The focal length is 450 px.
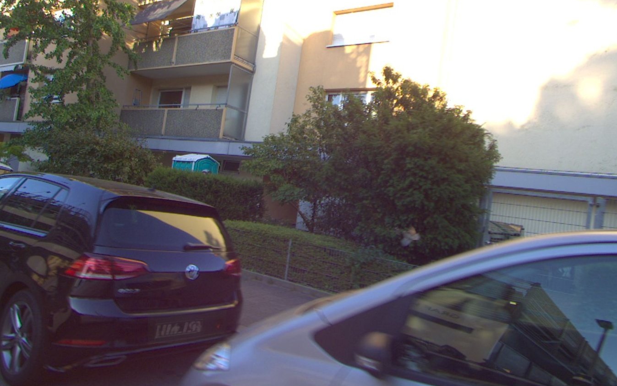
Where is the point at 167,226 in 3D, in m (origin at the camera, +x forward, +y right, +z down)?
(3.47, -1.07, 0.24)

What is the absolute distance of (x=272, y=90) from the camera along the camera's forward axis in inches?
631

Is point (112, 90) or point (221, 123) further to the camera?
point (112, 90)

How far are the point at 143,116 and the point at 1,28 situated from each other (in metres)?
5.33

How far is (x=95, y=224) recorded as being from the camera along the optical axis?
3169 mm

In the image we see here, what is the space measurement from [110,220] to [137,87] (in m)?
18.1

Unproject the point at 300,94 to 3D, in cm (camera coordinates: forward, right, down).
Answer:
(1671, -30, -351)

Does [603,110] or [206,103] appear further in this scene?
[206,103]

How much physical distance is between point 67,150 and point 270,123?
655cm

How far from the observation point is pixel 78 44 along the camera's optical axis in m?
15.7

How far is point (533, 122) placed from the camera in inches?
500

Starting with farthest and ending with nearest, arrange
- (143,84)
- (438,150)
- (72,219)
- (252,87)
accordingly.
(143,84) > (252,87) > (438,150) > (72,219)

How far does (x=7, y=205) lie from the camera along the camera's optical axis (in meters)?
3.86

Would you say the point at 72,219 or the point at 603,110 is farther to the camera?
the point at 603,110

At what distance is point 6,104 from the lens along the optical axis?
2144 cm

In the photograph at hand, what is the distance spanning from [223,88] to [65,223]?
15.3 m

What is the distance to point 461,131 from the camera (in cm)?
805

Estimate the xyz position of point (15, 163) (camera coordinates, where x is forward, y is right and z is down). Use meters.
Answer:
(21.29, -13.61, -1.34)

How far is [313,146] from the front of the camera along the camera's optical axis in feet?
36.9

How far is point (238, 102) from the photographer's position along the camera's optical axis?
16.7m

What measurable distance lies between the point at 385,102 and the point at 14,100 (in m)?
19.2

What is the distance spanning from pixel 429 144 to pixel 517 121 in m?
7.80

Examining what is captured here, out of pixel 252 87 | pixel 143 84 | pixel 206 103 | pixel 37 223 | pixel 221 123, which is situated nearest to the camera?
pixel 37 223
